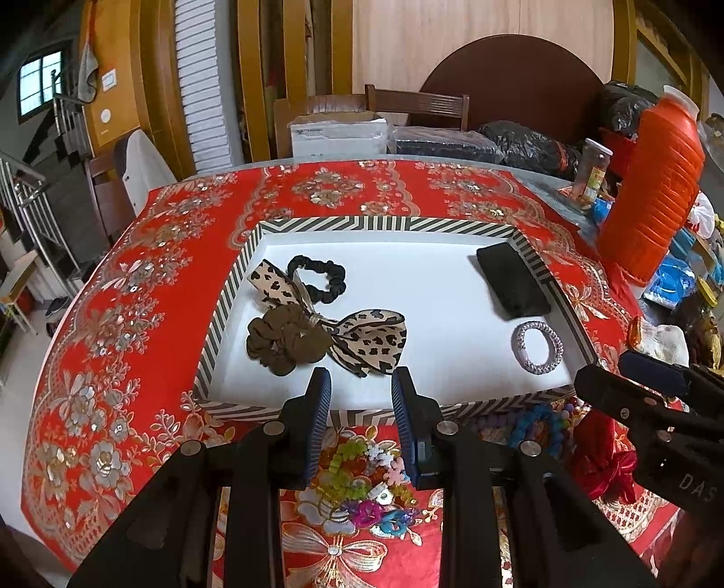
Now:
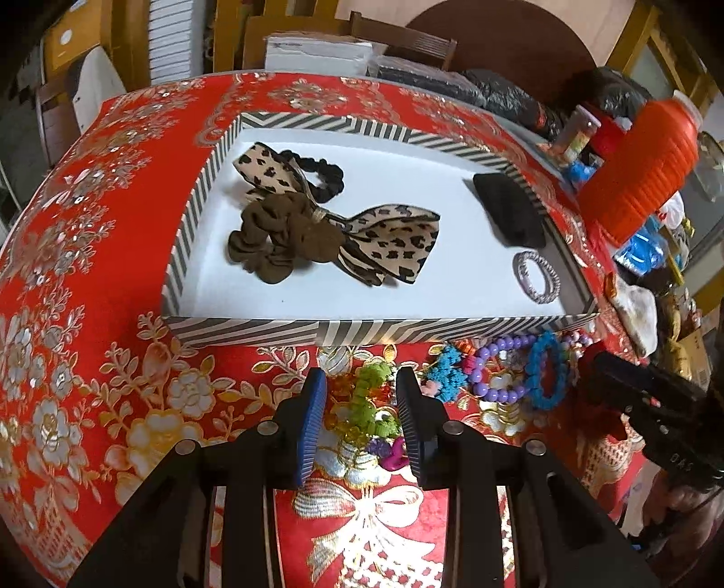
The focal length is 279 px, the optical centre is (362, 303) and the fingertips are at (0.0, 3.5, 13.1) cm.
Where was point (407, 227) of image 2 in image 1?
[381, 328]
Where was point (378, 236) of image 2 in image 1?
[359, 336]
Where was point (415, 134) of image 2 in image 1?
[416, 221]
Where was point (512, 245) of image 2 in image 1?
[513, 318]
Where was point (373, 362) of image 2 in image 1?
[355, 440]
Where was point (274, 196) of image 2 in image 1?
[278, 307]
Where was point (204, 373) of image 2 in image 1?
[226, 439]
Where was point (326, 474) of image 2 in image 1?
[306, 521]
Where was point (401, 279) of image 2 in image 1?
[381, 371]
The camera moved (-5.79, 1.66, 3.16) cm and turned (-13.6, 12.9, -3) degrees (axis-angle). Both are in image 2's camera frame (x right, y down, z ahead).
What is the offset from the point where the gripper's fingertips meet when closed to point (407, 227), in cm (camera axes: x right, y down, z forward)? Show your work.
In image 1: (381, 328)
Lens distortion: small
With the camera's turn undone = (381, 328) rotated by (13.6, -12.9, 3) degrees = (318, 260)
Parallax in x = 318 - 407 = -89 px
Pixels from centre = 318 - 362 = -44 px
Depth = (focal length × move right - pixels from centre × move ahead) / parallax = (279 × (-5.79) - (-44) × 3.16) / (-89) = (-1615.41 - (-139.04)) / (-89) = -1476.37 / (-89) = 16.6 cm
Right of the camera ≈ 2.8 cm
Down from the camera ≈ -4.7 cm
Offset = (right, down, depth) - fingertips = (2.8, -4.7, 16.6) - (0.0, 3.5, 13.1) = (2.8, -8.2, 3.5) cm
If I closed now, would that point be between the fingertips? no
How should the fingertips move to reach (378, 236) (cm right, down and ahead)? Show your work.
In image 1: (359, 336)
Lens distortion: small
With the camera's turn undone = (359, 336) rotated by (13.6, -12.9, 3) degrees = (295, 267)
Parallax in x = 295 - 378 = -83 px
Pixels from centre = 295 - 362 = -67 px
Depth = (focal length × move right - pixels from centre × move ahead) / parallax = (279 × (-5.79) - (-67) × 3.16) / (-83) = (-1615.41 - (-211.72)) / (-83) = -1403.69 / (-83) = 16.9 cm
Right of the camera = (x - centre x) × depth / focal length = (378 - 362) × 16.9 / 279 = 1.0 cm
Down from the camera = (y - centre y) × depth / focal length = (236 - 303) × 16.9 / 279 = -4.1 cm
Offset = (right, down, depth) - fingertips = (1.0, -4.1, 16.9) - (0.0, 3.5, 13.1) = (1.0, -7.6, 3.8) cm
If I closed now, would that point be between the fingertips? no
